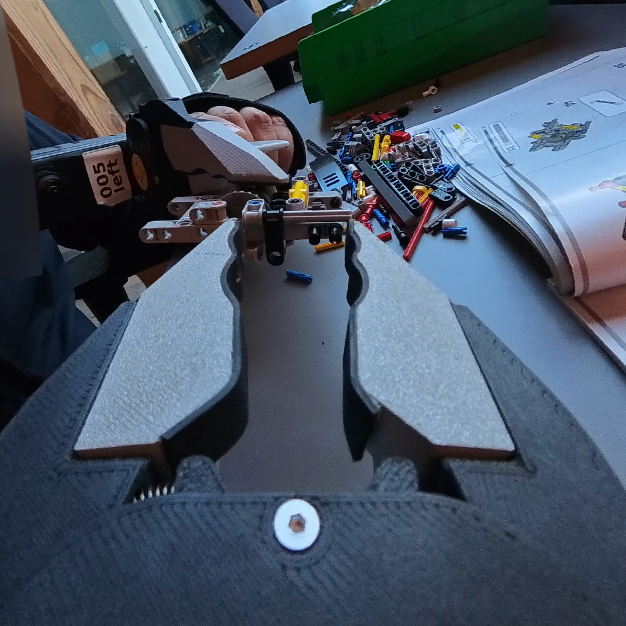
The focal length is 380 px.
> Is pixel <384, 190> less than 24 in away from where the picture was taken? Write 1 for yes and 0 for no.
1
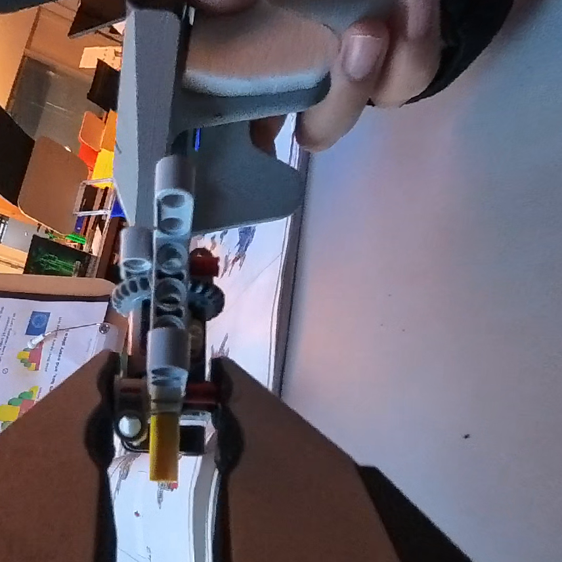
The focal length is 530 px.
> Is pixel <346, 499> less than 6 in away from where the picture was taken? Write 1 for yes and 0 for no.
1
